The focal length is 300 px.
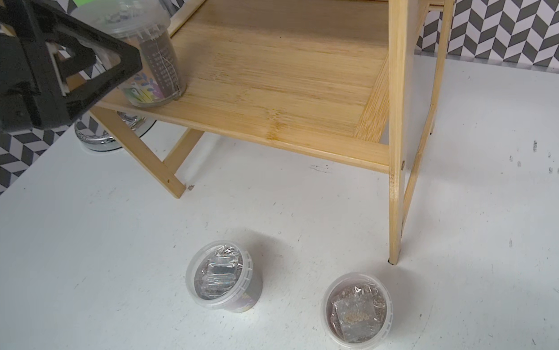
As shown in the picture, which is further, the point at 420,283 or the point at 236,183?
the point at 236,183

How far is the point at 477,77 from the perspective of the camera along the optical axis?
1.566ft

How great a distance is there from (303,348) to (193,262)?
147 millimetres

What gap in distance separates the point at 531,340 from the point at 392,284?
0.150 m

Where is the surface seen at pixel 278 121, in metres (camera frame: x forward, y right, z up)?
(0.266, 0.003, 0.042)

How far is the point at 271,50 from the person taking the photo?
0.332 metres

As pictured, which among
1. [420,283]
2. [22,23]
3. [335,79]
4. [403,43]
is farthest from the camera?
[420,283]

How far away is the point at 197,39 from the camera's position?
379mm

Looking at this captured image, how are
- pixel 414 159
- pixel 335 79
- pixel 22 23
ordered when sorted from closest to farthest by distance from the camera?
pixel 22 23 → pixel 335 79 → pixel 414 159

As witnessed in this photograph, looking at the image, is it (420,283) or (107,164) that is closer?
(420,283)

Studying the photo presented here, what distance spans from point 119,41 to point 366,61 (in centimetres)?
20.3

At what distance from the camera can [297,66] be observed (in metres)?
0.305

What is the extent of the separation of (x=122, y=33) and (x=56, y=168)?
15.75 inches

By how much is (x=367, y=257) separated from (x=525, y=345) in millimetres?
185

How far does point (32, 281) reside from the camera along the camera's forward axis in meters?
0.464

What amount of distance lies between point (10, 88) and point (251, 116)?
14.3 centimetres

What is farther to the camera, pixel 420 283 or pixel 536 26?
pixel 536 26

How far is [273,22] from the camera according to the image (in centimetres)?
36.4

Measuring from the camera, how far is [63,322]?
1.358 ft

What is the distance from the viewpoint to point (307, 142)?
24.0 cm

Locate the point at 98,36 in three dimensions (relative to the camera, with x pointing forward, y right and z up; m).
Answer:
(0.259, -0.125, 0.091)

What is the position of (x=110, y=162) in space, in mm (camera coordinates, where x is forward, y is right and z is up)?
(567, -270, 15)

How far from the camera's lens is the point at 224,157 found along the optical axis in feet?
1.669
